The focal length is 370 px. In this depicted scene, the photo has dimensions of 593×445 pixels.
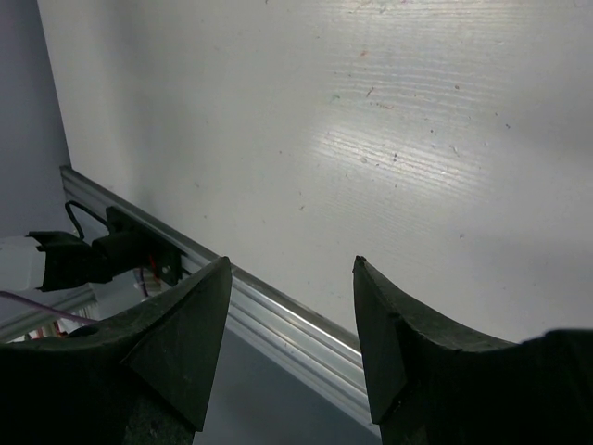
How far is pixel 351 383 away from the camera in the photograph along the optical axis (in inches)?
14.76

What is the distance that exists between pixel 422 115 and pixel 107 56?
1.456ft

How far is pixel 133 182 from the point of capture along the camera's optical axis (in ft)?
1.797

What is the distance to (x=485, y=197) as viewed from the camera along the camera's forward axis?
238mm

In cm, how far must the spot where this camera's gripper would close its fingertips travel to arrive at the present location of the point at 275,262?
24.8

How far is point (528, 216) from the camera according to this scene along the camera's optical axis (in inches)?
8.87

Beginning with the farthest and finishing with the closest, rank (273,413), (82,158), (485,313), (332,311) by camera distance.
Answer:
(82,158) → (273,413) → (332,311) → (485,313)

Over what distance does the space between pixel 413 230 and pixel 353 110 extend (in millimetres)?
103

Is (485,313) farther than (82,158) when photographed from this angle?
No

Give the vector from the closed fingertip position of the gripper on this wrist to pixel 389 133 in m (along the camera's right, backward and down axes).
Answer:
(0.068, -0.117, -0.083)

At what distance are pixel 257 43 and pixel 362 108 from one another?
119mm

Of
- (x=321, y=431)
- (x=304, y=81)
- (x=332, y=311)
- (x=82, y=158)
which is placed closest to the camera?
(x=304, y=81)

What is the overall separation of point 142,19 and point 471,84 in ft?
1.219

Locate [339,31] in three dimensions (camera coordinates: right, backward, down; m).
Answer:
(0.026, -0.266, -0.139)

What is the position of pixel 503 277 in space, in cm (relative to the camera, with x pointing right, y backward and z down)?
(13.6, -24.6, 3.9)

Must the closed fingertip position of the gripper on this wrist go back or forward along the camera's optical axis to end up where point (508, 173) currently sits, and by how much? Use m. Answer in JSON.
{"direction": "forward", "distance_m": 0.076}

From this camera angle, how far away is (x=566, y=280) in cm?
22.3

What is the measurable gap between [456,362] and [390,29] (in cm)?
24.8

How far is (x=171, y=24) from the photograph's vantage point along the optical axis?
0.379m

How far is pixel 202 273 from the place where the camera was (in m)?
0.120

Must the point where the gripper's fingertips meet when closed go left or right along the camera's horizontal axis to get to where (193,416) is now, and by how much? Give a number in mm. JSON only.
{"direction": "left", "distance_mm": 25}

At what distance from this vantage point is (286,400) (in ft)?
1.522

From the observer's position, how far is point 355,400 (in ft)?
1.234

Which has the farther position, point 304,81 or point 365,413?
point 365,413

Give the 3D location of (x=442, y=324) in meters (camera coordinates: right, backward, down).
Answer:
(0.031, -0.080, 0.023)

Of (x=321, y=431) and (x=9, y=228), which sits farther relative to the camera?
(x=9, y=228)

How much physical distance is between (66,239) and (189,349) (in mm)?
478
